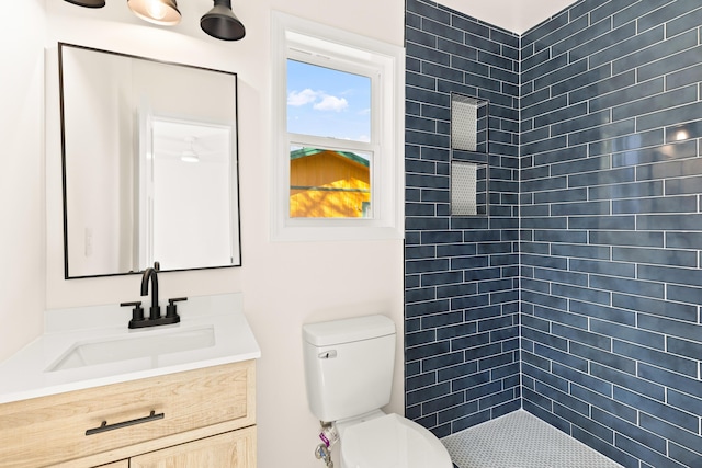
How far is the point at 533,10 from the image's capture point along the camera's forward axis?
2.19 metres

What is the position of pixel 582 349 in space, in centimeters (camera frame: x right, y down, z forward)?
(134, 66, 205)

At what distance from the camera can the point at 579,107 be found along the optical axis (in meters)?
2.03

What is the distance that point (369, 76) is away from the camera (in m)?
2.02

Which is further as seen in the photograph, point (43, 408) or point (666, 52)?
point (666, 52)

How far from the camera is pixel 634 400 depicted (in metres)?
1.81

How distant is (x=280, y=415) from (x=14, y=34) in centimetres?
174

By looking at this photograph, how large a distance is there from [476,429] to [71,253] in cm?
234

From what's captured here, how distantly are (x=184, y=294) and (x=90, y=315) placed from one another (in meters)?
0.33

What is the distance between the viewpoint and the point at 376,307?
1.93m

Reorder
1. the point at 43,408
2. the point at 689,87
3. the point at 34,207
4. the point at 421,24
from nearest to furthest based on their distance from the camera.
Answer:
the point at 43,408 → the point at 34,207 → the point at 689,87 → the point at 421,24

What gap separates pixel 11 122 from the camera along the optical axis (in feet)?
3.60

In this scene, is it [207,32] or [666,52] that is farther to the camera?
[666,52]

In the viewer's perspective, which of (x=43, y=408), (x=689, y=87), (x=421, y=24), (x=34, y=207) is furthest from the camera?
(x=421, y=24)

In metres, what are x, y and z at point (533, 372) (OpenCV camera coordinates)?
(1.21, 0.92, 2.36)

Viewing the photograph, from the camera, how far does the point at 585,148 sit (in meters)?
2.01

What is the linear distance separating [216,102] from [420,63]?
1169mm

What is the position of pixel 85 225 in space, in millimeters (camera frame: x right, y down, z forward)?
(-1004, -33, 1341)

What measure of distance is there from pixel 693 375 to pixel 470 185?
1.42 metres

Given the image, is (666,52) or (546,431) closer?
(666,52)

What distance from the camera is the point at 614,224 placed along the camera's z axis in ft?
6.19

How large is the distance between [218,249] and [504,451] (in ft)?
6.28

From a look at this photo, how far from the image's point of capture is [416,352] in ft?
6.68
